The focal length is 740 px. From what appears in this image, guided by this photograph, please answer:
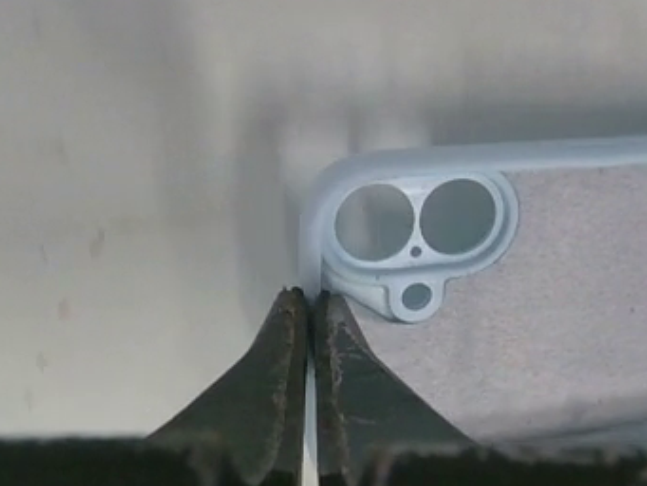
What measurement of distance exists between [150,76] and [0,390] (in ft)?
0.287

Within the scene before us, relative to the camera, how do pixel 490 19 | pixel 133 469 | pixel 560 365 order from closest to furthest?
pixel 133 469 → pixel 490 19 → pixel 560 365

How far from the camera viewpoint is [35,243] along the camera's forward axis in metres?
0.172

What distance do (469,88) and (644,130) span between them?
0.139 ft

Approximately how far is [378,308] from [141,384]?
6.4 cm

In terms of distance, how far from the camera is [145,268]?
0.175 meters

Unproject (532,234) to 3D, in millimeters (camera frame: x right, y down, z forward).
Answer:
(47, -2, 166)

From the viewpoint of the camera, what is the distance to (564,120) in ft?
0.548

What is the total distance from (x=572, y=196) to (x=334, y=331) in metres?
0.076

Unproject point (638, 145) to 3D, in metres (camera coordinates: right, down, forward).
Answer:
(0.071, -0.022, 0.165)

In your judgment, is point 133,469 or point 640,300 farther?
point 640,300

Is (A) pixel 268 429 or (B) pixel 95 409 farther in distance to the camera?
(B) pixel 95 409

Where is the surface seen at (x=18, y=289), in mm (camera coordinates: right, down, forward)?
(-73, 11, 175)

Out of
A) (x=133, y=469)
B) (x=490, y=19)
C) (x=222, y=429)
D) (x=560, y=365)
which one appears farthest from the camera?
(x=560, y=365)

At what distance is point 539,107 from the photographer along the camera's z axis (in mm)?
166

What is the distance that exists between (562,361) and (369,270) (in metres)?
0.056

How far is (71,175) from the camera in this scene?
167 millimetres

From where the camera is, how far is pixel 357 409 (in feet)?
0.283

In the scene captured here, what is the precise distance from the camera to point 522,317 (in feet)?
0.571

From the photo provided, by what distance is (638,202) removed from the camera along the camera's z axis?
0.547 ft

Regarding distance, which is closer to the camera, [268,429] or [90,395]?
[268,429]

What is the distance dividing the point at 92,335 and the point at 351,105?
0.275 feet

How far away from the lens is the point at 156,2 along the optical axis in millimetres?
156
